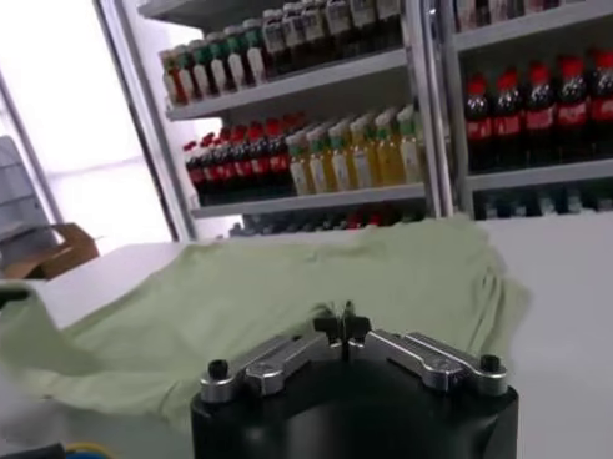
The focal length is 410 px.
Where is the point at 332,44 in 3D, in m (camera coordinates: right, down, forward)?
(0.077, -0.536, 1.180)

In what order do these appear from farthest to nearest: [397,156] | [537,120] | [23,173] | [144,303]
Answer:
[23,173]
[397,156]
[537,120]
[144,303]

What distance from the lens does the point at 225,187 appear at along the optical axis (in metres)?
1.471

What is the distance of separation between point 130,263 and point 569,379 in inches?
29.97

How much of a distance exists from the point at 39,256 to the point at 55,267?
0.252 meters

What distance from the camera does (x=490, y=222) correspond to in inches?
23.06

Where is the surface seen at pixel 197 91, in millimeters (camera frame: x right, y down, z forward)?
(-368, -469, 1415)

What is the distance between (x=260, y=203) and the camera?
4.559 ft

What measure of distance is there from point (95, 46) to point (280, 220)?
1.555 m

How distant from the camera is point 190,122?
2.138 metres

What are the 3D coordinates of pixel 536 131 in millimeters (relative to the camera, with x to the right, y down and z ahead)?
(570, -243, 977)

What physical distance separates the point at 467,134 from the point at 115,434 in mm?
1001

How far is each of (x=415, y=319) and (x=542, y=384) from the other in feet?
0.431

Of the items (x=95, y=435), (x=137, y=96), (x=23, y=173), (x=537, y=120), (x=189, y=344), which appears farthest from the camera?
(x=23, y=173)

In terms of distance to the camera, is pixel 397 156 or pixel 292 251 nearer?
pixel 292 251

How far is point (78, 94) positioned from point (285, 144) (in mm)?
1783

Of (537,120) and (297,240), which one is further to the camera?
(537,120)

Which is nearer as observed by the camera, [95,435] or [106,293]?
[95,435]

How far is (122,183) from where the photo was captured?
8.464 ft

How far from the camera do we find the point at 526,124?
993 millimetres

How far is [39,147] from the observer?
2784 mm

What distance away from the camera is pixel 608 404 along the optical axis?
25.9 centimetres

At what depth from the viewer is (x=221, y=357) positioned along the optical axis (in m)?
0.418
